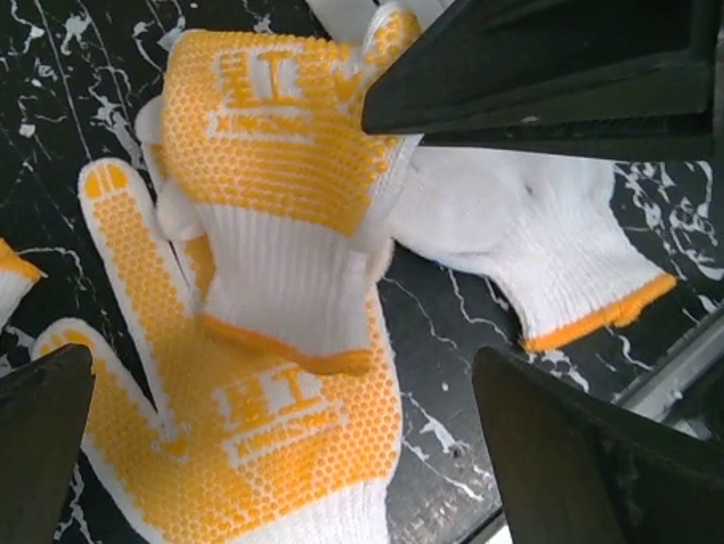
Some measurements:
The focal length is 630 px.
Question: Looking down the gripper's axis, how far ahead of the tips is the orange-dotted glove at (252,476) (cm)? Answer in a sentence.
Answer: In the gripper's forward direction, the gap from the tips to the orange-dotted glove at (252,476) measures 2.0cm.

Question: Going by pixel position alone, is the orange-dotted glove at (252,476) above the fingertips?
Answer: No.

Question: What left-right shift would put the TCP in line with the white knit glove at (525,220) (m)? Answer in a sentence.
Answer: The side-to-side move that centers the gripper on the white knit glove at (525,220) is 0.110m right.

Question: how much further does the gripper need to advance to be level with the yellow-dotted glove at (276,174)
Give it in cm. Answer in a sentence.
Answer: Projected onto the approach axis, the distance from the fingertips to the yellow-dotted glove at (276,174) comes to 7.4cm.

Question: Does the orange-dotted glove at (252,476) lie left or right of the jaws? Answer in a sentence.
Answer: Compared with the jaws, the orange-dotted glove at (252,476) is off to the left.

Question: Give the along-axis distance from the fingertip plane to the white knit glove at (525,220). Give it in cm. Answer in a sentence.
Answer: The approach depth from the fingertips to the white knit glove at (525,220) is about 12.4cm.

